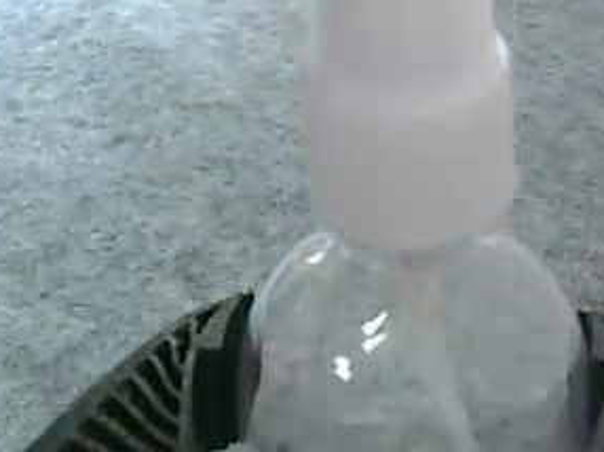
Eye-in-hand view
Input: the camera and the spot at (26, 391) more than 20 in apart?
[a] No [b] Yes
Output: [a] No
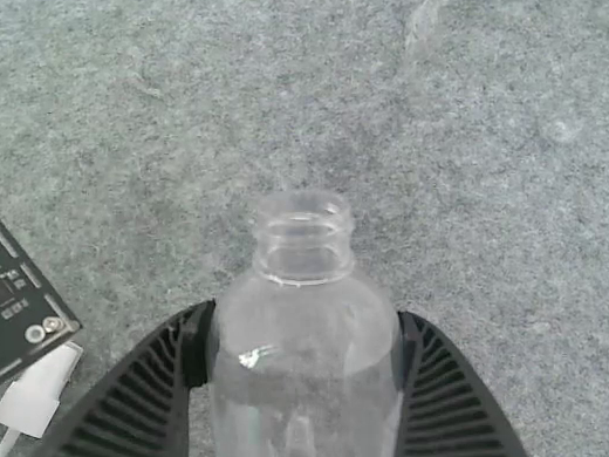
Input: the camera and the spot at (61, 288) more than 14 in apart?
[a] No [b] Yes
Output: [a] No
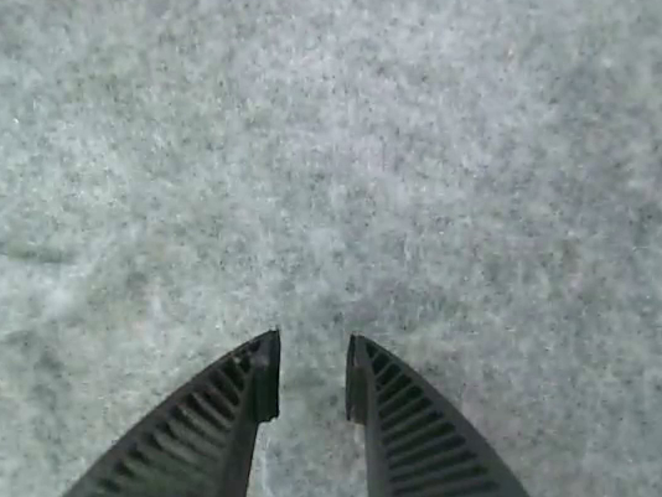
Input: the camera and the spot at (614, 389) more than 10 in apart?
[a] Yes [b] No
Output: [b] No
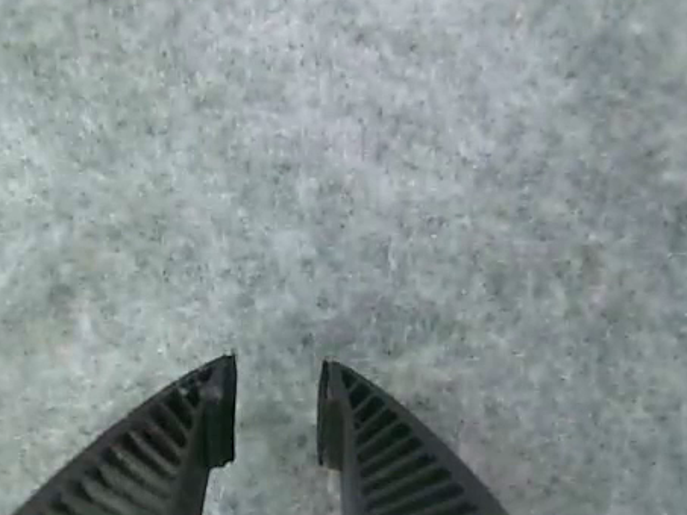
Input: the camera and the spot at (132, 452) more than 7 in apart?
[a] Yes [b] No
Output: [b] No
